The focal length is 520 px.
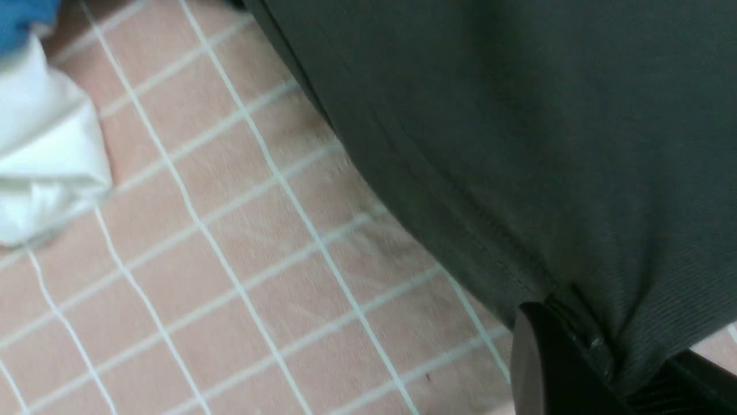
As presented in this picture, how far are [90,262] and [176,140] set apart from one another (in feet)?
0.266

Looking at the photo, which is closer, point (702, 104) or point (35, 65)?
point (702, 104)

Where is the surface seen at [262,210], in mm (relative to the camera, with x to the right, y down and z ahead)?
(-55, -2, 264)

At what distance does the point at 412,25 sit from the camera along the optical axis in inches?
9.35

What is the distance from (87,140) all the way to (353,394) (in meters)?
0.184

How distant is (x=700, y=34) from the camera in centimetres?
21.4

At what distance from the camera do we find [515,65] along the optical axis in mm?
220

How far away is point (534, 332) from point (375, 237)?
0.515 ft

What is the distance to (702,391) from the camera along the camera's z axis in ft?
0.281

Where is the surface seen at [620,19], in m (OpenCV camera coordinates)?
(0.105, -0.081, 0.219)

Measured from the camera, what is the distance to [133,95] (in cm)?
27.4

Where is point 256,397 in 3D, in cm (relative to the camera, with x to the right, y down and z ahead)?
(-5.8, 9.4, 26.7)

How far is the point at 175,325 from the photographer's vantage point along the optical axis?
27.3 centimetres

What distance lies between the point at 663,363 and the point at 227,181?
21.9cm

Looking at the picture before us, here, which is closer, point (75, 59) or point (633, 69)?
point (633, 69)

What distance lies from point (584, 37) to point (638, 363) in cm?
16.3

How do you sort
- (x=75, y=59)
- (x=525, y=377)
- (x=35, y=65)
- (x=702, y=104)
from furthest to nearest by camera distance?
(x=75, y=59)
(x=35, y=65)
(x=702, y=104)
(x=525, y=377)

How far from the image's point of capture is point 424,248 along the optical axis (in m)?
0.252

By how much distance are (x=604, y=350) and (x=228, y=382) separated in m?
0.216

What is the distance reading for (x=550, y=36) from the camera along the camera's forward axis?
21.7 cm

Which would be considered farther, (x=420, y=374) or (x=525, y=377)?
(x=420, y=374)

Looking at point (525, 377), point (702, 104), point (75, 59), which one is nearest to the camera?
point (525, 377)

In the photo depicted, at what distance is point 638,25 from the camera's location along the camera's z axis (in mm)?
218
